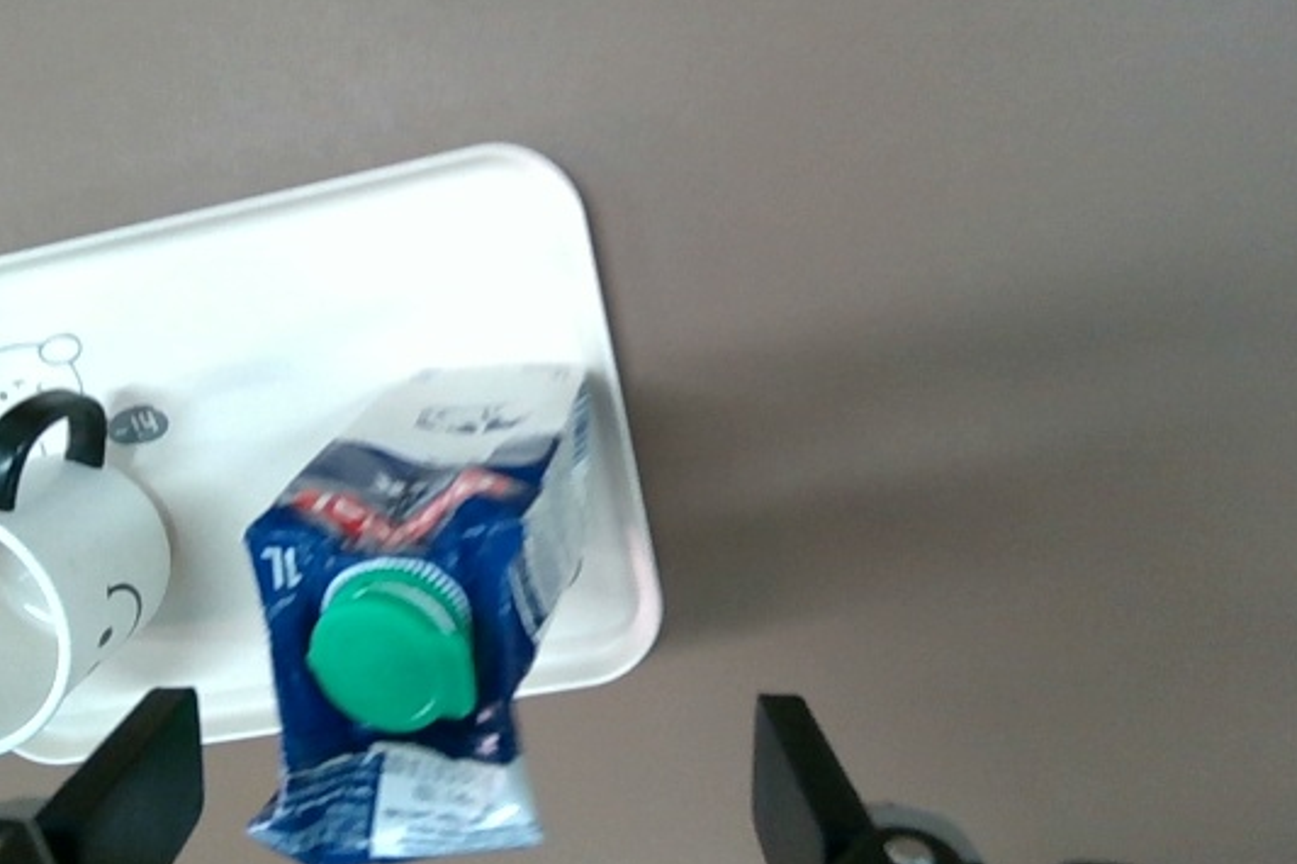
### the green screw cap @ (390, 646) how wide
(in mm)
34

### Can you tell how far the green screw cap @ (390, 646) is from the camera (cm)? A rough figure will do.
19

